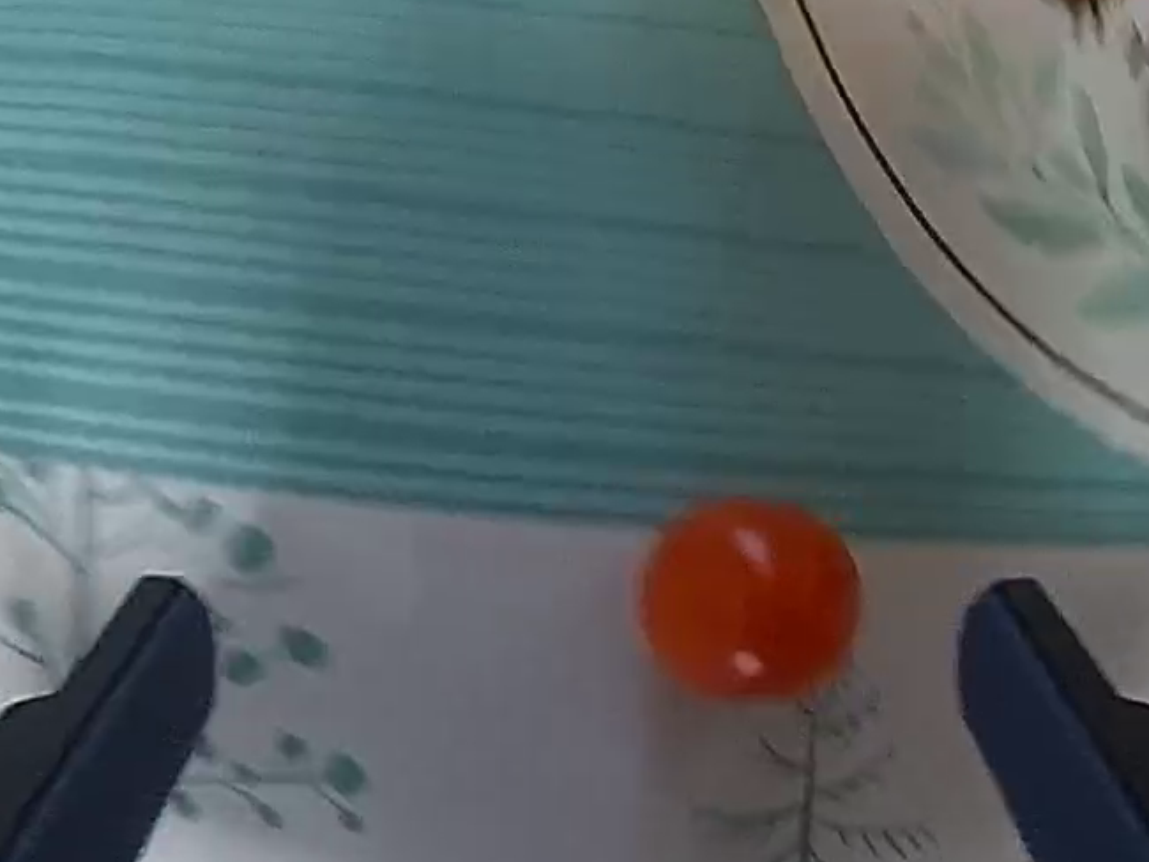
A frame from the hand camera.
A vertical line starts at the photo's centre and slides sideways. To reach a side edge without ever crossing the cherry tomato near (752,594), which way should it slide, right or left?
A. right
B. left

B.

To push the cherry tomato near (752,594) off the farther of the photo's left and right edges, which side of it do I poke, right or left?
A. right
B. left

A.

